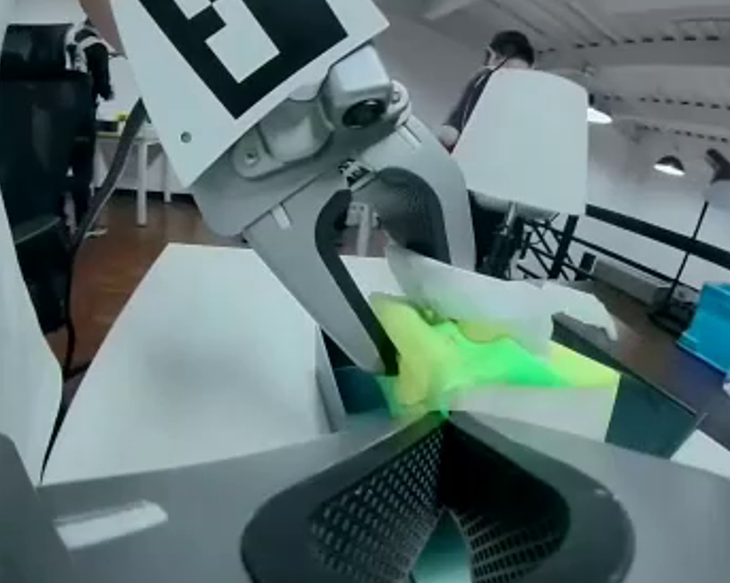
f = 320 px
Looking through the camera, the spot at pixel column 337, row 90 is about 9.8 centimeters away.
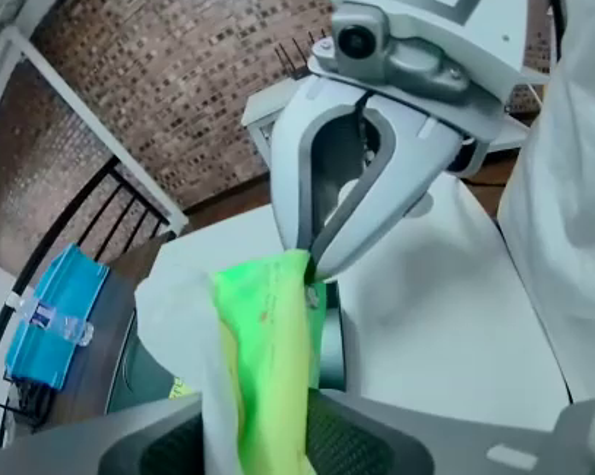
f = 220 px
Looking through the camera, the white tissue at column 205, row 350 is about 8.8 centimeters away.
